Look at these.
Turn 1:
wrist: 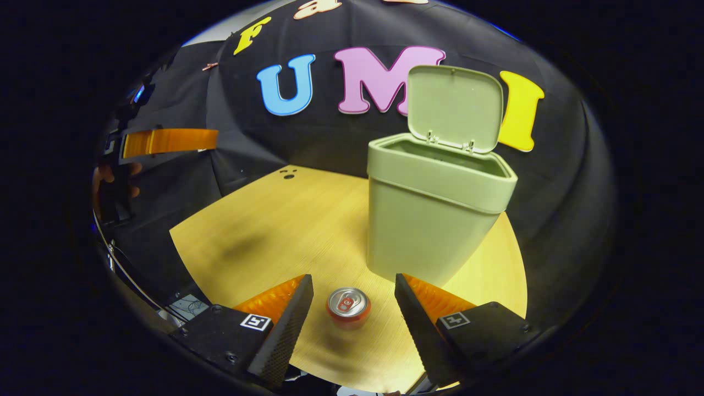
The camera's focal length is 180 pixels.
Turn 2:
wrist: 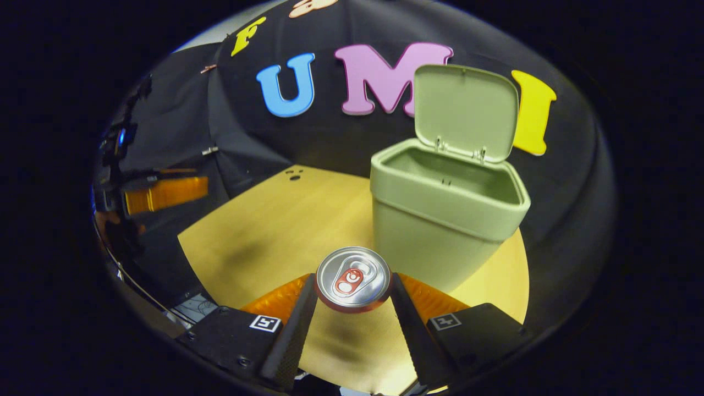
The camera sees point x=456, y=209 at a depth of 15 cm.
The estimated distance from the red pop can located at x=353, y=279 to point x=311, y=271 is 30 cm.
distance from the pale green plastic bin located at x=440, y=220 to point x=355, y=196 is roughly 48 cm
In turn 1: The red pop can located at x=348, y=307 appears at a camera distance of 17 cm.
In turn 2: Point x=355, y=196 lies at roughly 65 cm from the camera.
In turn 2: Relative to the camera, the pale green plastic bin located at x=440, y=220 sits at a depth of 17 cm.
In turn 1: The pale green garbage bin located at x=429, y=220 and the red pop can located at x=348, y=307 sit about 15 cm from each other.
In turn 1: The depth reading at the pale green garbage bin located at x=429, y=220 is 21 cm.
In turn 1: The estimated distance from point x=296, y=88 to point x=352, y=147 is 36 cm.
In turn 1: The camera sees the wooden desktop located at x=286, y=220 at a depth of 53 cm.
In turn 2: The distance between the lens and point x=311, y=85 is 46 cm.
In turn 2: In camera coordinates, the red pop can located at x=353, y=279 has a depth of 12 cm.
